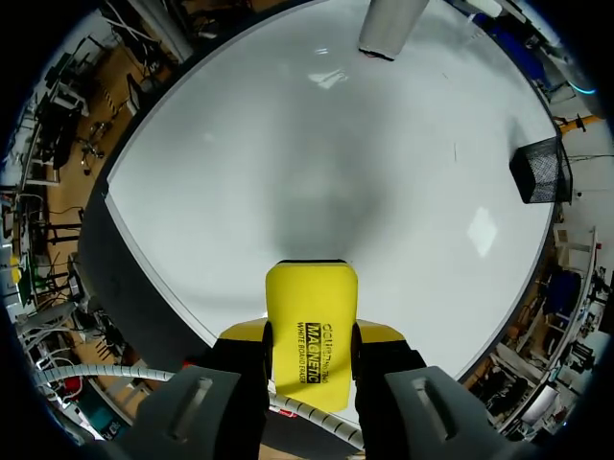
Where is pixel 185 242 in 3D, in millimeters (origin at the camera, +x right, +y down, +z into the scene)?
(-127, 8, 175)

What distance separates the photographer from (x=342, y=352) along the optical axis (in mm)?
100

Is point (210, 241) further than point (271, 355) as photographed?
Yes

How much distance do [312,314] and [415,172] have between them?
6.38 inches

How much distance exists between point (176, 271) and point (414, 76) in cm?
35.6

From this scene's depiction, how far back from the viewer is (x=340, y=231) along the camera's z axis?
176 millimetres

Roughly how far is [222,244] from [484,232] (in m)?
0.293

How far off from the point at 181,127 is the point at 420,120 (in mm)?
262

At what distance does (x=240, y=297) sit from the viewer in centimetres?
17.9

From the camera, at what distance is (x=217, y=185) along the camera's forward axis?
0.172 m

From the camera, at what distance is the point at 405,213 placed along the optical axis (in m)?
0.176

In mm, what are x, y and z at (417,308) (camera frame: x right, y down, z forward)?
(111, 77, 182)

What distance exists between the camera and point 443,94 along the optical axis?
0.167 m

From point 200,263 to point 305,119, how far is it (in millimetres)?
171

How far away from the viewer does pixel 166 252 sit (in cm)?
17.5

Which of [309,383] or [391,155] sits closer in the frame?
[309,383]

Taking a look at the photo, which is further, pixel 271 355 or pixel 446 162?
pixel 446 162

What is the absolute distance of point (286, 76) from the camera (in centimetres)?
16.6

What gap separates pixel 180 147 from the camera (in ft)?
0.554

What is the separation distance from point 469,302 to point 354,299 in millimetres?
196

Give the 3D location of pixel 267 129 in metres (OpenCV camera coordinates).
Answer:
(-0.042, -0.099, 0.170)
